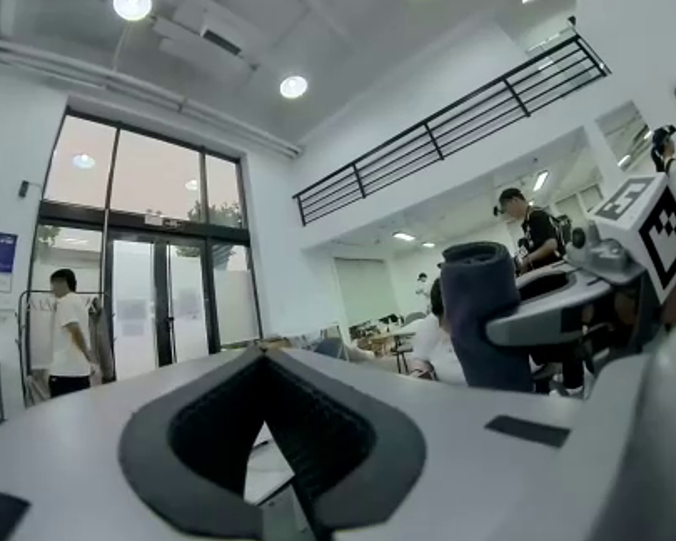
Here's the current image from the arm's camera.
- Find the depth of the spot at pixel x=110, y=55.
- about 2.12 metres
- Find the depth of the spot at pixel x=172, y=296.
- about 3.11 metres
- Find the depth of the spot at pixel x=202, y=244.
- about 3.68 metres
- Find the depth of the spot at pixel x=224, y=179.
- about 4.32 metres
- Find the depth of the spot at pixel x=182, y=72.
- about 3.09 metres
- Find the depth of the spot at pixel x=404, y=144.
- about 4.17 metres
